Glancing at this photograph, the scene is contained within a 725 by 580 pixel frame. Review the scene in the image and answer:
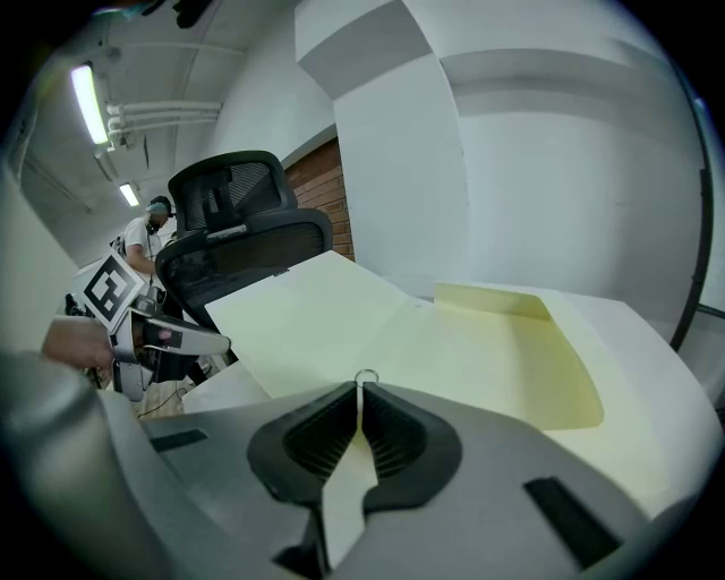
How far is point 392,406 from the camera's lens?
75 millimetres

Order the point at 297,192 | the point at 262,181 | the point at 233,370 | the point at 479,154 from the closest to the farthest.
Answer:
1. the point at 233,370
2. the point at 262,181
3. the point at 479,154
4. the point at 297,192

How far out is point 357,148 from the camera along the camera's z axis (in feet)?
1.561

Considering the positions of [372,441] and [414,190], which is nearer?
[372,441]

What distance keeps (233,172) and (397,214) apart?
44.5cm

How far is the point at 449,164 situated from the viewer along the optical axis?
356mm

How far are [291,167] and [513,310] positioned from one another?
127.0 centimetres

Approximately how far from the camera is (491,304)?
0.847ft

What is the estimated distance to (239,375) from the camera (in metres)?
0.209

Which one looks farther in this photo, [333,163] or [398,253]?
[333,163]

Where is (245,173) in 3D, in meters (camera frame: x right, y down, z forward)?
(-0.259, -0.267, 0.288)

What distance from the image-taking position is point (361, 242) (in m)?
0.611

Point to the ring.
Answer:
(366, 376)

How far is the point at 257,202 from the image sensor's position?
340 millimetres

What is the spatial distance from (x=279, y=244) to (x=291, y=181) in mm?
837

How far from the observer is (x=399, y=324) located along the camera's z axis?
277 millimetres

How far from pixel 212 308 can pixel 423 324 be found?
34.6 centimetres

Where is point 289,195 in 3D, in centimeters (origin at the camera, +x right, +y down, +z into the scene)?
(-19.1, -25.8, 39.0)
